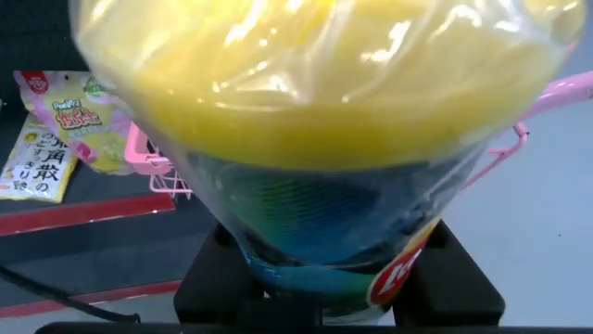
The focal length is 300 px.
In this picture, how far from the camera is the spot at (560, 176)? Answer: around 119.9 centimeters
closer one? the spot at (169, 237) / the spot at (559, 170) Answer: the spot at (169, 237)
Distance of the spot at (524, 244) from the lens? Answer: around 107.3 centimeters
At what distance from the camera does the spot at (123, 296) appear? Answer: around 89.7 centimeters
